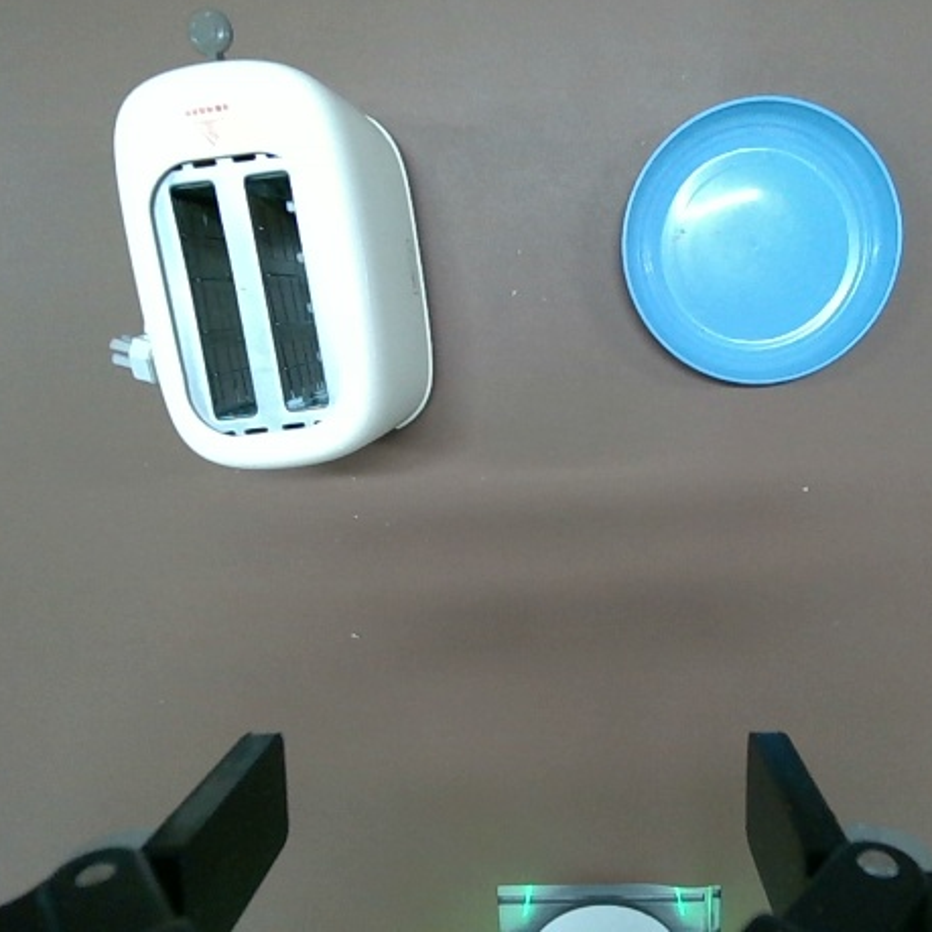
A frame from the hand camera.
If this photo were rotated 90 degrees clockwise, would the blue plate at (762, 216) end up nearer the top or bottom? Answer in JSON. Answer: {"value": "bottom"}
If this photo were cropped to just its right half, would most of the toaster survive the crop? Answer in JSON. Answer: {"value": "no"}
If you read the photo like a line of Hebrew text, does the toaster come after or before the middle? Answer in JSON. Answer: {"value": "after"}
